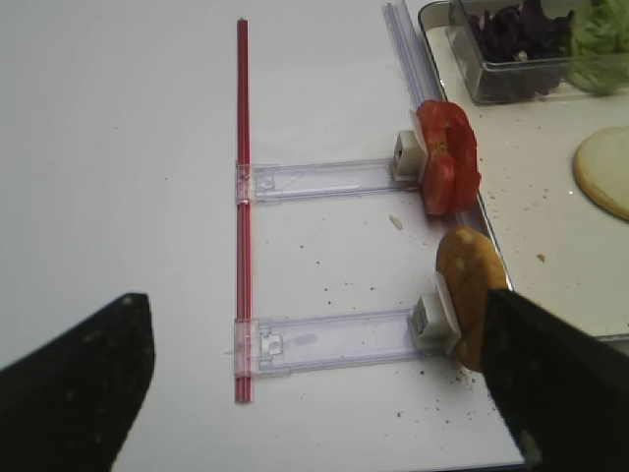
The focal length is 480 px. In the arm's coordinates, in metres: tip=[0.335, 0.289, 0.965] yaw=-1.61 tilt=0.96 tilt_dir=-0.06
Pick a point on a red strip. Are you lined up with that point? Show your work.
Red strip: pixel (244, 236)
Where the gripper would land if it went straight down: (307, 448)
Error right in the picture ≈ -0.049 m
Error up in the picture ≈ 0.151 m
Picture right, in the arm's axes = (cos(yaw), sin(yaw)) = (cos(-1.61), sin(-1.61)) = (-0.039, -0.999)
Picture up, in the arm's axes = (-sin(yaw), cos(yaw)) = (0.999, -0.039)
Move = error right × picture right + error up × picture up = -0.049 × (-0.039, -0.999) + 0.151 × (0.999, -0.039) = (0.153, 0.043) m
New position = tip + move = (0.335, 0.289) + (0.153, 0.043) = (0.488, 0.332) m
Length of the move = √(0.153² + 0.043²) = 0.159 m
Lined up (within 0.02 m)? 0.159 ≥ 0.02, so no
